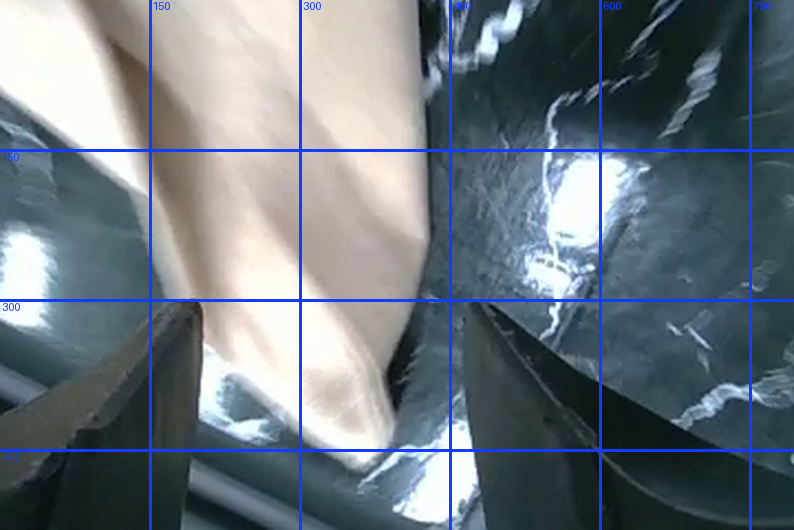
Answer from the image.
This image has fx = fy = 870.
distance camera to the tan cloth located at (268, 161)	21.3 centimeters
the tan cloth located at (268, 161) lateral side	left
